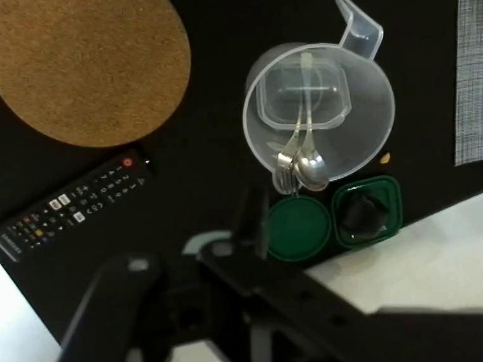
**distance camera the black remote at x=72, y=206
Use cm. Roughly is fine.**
49 cm from the camera.

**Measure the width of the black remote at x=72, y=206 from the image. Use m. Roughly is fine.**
About 0.04 m, judging by the image.

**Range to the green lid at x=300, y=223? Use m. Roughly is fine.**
Roughly 0.57 m from the viewpoint.

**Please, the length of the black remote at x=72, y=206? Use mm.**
Around 170 mm, longest side.

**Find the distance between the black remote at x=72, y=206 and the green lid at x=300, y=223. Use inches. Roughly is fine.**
10 in or so.

